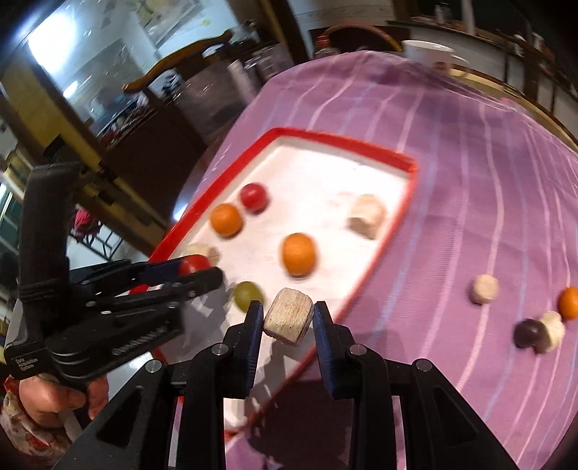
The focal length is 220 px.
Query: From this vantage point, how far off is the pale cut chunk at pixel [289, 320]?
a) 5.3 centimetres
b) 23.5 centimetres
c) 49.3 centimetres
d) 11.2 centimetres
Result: d
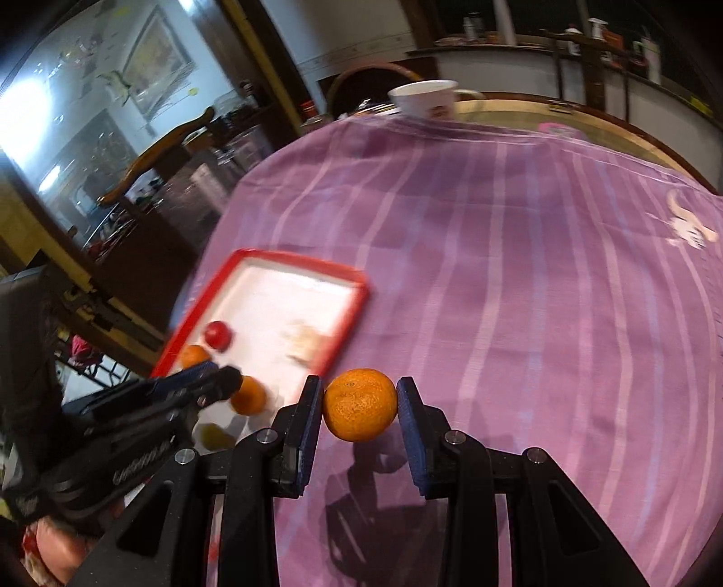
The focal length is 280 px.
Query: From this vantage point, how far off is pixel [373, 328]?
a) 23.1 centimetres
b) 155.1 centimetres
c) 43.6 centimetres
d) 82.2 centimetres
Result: a
